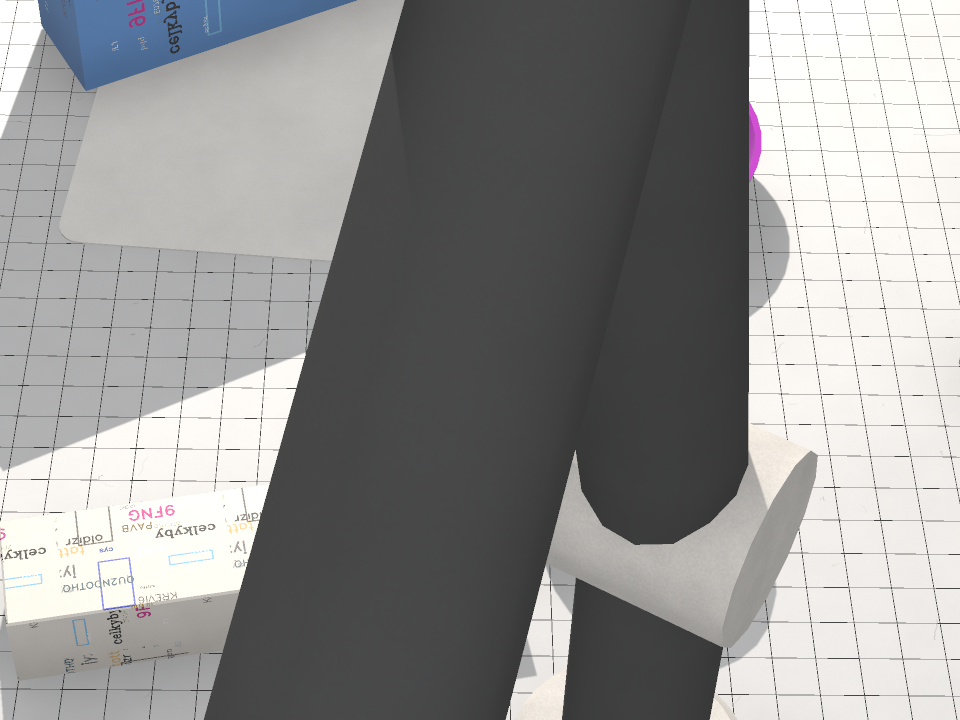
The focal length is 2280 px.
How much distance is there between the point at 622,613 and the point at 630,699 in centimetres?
4.5

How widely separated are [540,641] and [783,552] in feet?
0.615

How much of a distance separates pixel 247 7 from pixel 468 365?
0.741m

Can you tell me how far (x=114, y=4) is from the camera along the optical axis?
1045mm

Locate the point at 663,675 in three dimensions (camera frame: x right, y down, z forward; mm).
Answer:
(58, 100, 720)

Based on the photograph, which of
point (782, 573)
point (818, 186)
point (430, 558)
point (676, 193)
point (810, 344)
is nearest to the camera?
point (430, 558)

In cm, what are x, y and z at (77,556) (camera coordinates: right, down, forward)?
(-14.9, 7.3, 84.7)

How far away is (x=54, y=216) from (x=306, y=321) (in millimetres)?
131

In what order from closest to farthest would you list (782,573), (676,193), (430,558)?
(430,558) < (676,193) < (782,573)

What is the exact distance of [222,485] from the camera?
0.918 metres

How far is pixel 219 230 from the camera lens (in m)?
1.013

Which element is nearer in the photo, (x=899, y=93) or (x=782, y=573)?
(x=782, y=573)

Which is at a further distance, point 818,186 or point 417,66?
point 818,186

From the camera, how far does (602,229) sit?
0.389 metres

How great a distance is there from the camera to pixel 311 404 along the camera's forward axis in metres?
0.384

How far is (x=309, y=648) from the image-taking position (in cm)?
36.8

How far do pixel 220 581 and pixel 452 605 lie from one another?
18.92 inches

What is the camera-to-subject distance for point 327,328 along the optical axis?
38.8 centimetres

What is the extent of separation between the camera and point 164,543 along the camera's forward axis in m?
0.852

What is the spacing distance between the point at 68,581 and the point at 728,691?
0.250 m

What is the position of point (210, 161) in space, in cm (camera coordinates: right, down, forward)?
(-12.3, -9.1, 104.3)

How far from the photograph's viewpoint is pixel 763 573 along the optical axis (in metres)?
0.688

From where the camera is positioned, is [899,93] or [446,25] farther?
[899,93]
